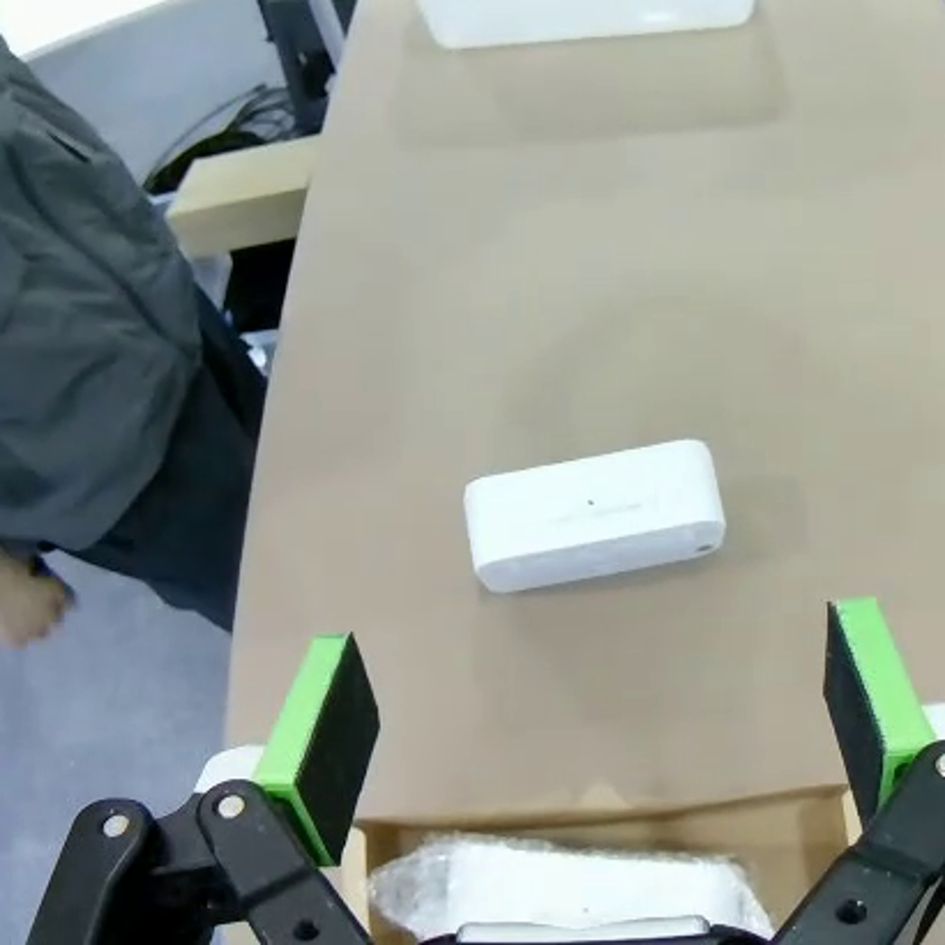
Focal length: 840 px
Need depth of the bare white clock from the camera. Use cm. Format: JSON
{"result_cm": 42.6}
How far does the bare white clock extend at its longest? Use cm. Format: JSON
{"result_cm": 13.1}
